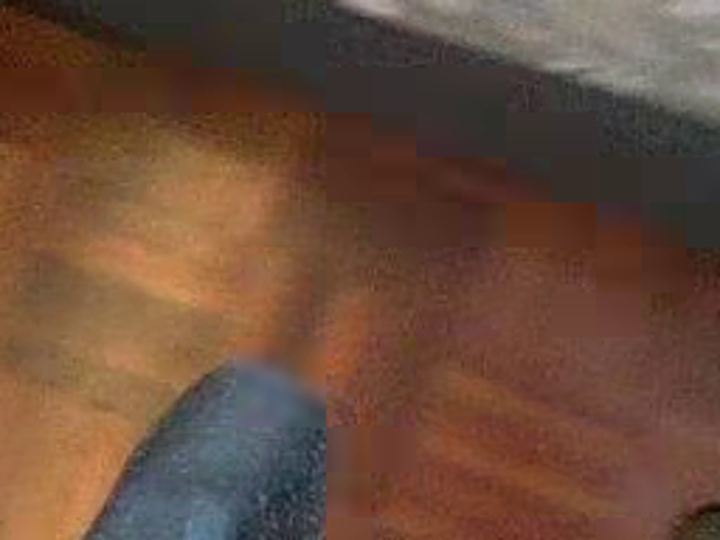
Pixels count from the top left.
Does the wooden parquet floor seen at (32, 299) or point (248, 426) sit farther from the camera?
The wooden parquet floor seen at (32, 299).
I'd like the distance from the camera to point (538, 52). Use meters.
0.419 m.
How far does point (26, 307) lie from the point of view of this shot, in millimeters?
717 mm.
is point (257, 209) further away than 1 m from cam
No.
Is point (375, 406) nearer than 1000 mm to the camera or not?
Yes.
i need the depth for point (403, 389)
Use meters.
0.679 m.
